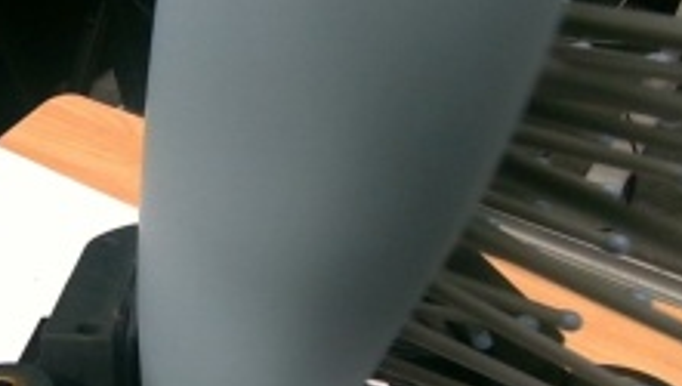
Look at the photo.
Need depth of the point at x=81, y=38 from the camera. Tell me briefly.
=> Close to 4.7 feet.
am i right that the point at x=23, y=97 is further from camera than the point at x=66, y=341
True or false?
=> true
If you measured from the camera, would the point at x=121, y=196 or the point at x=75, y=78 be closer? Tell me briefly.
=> Should be the point at x=121, y=196.
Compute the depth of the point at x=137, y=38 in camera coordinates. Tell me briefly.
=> Roughly 5.0 feet from the viewpoint.
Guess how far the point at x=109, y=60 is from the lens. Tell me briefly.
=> 5.0 feet from the camera.
